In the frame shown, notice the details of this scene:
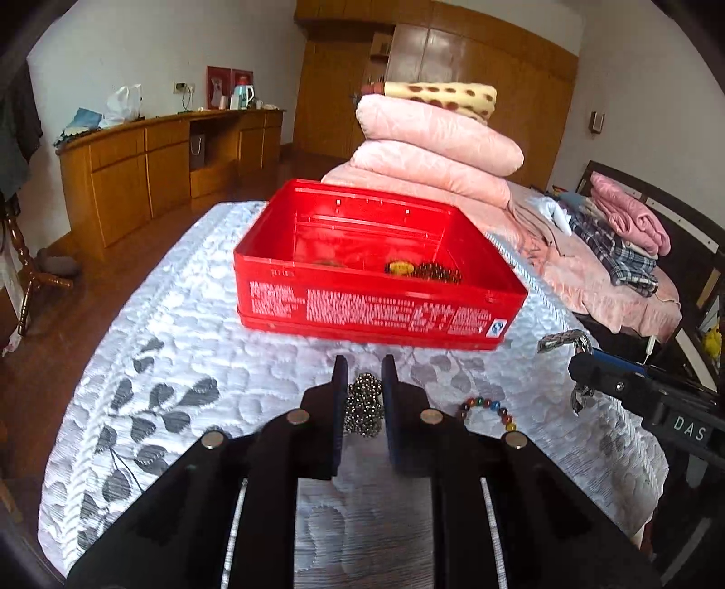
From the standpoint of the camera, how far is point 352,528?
112 millimetres

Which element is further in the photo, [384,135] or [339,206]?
[384,135]

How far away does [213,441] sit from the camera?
0.212ft

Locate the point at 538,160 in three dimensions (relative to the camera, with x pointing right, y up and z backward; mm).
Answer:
(2180, 1718, -2689)

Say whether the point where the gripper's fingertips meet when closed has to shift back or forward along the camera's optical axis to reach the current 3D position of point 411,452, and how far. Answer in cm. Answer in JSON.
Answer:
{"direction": "back", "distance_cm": 5.9}

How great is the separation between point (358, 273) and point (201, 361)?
0.135 meters

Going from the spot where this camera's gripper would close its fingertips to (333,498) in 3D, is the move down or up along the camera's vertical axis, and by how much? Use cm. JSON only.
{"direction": "down", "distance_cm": 7.7}

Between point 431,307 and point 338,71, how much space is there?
419.6 cm

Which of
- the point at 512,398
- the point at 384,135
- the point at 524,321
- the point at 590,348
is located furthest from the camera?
the point at 384,135

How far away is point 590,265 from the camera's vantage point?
2.589 feet

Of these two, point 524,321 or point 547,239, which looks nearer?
point 524,321

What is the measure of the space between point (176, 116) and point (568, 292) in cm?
215.2

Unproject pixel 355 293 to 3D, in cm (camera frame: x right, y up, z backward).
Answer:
(-0.7, 0.3, -19.9)

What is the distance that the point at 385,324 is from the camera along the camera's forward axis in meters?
0.218

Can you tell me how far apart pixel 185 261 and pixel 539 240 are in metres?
0.975

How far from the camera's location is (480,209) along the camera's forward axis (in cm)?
90.1

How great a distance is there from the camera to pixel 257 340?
0.211 metres

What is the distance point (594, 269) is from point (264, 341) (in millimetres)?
1113

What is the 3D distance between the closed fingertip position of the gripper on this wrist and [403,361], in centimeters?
9.7

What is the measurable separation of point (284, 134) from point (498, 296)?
406.7cm

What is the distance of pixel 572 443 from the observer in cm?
16.3

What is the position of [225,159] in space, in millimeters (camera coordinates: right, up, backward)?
(-1119, 1109, -1844)

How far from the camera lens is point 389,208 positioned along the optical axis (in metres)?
0.388

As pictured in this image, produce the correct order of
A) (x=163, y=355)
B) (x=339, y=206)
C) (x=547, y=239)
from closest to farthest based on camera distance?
(x=163, y=355) → (x=339, y=206) → (x=547, y=239)

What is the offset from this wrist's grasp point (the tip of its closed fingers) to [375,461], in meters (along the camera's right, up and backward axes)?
(0.007, -0.065, -0.019)

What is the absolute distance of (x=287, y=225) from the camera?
357mm

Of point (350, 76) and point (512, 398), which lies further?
point (350, 76)
